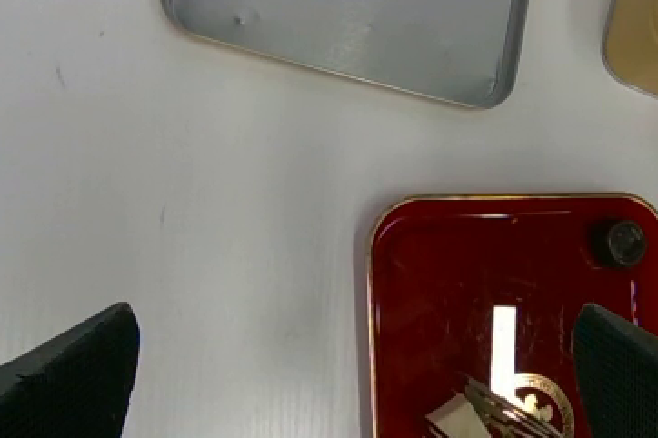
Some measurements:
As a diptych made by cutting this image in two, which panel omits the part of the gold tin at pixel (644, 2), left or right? Left.
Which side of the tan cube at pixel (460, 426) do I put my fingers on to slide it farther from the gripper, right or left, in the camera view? Left.
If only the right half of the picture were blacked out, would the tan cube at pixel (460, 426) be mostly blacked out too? Yes.
